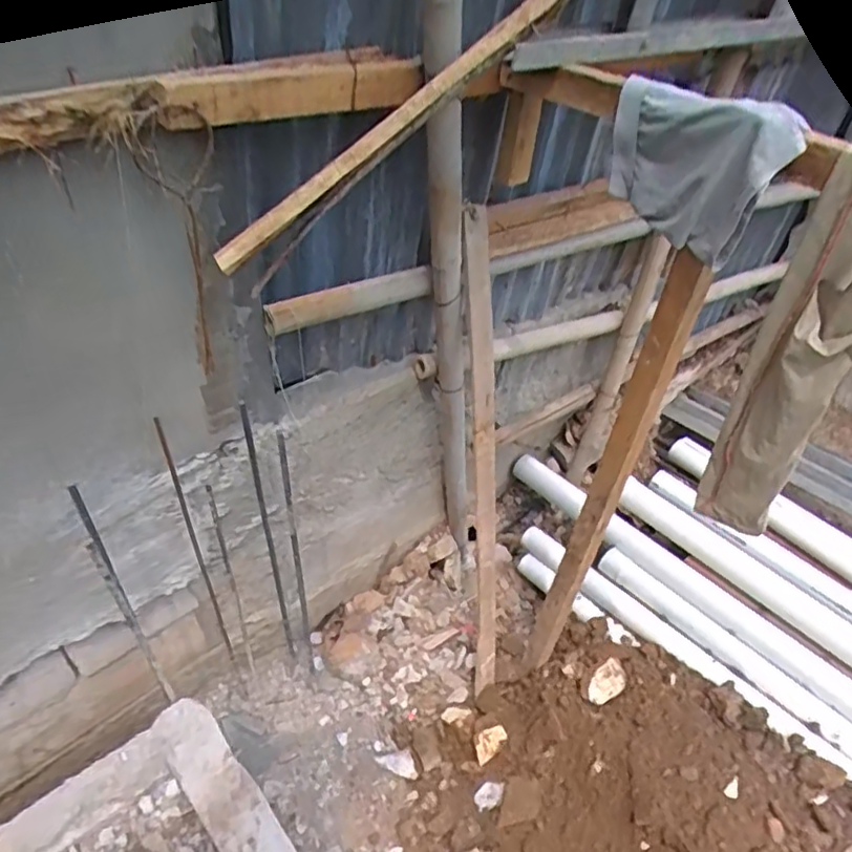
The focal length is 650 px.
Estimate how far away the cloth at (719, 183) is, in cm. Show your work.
Edges: (620, 92), (764, 192)
Physical size ~ 23.7 cm
Size in the image = sqrt((764 - 620)**2 + (192 - 92)**2) = 175 px
Depth = focal length * physical size / size in the image = 650 * 23.7 / 175 = 88.0 cm
